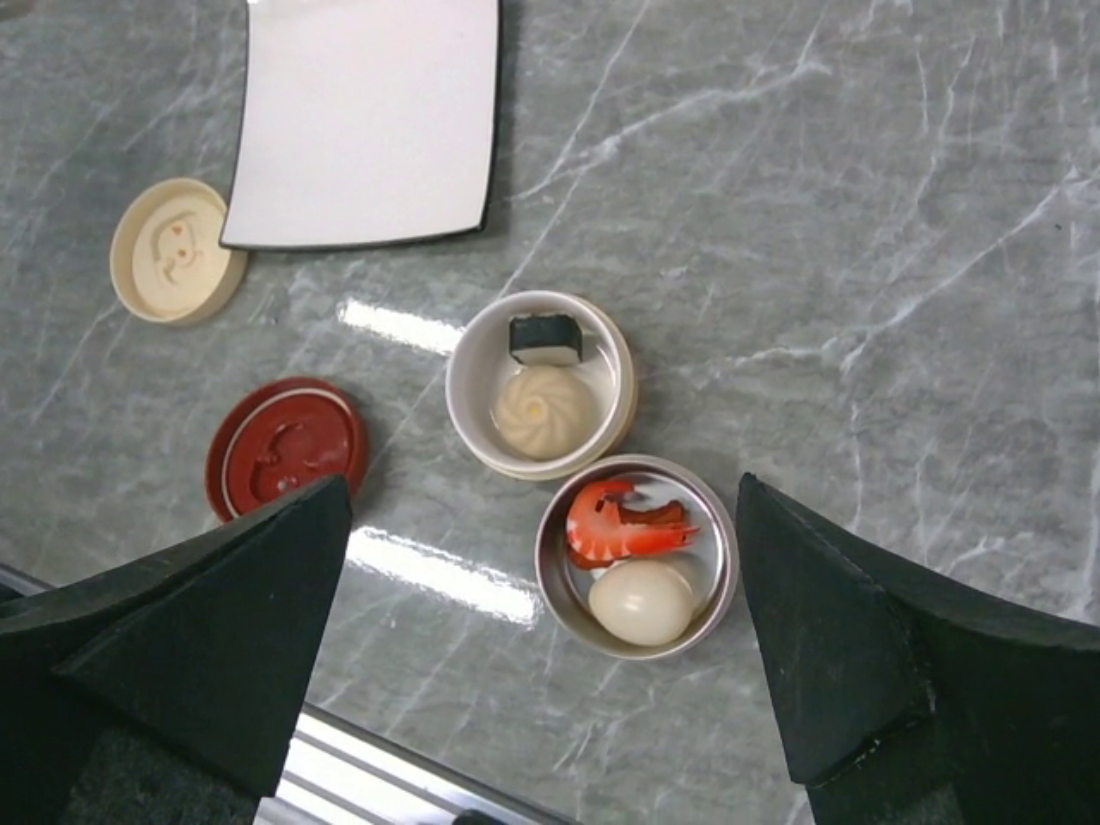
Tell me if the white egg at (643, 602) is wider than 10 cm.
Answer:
nope
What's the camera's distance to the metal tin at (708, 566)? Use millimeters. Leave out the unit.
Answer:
402
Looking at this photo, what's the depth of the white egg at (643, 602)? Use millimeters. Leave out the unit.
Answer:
381
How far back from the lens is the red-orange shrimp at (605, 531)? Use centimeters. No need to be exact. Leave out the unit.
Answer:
39
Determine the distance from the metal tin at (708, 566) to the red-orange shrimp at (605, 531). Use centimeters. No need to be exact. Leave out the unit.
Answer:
7
